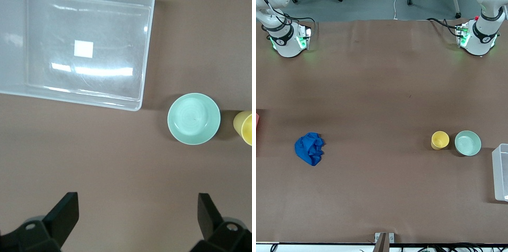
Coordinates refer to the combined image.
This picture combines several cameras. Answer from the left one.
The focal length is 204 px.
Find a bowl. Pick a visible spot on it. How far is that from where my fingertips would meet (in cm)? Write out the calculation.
Where the fingertips would meet: at (138, 205), depth ≈ 16.4 cm
Bowl: at (193, 118), depth ≈ 50.7 cm
Forward = object depth − fingertip depth = 50.7 − 16.4 = 34.3 cm
Right of the fingertips ≈ 11.8 cm
Down from the fingertips ≈ -8.7 cm
Distance = √(forward² + right² + down²) = √(34.3² + 11.8² + (-8.7)²) = 37.3 cm
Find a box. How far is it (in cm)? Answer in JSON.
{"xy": [7, 86], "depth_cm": 45.6}
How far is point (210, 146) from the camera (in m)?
0.521
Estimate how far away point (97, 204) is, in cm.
57.1
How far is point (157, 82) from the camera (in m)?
0.494
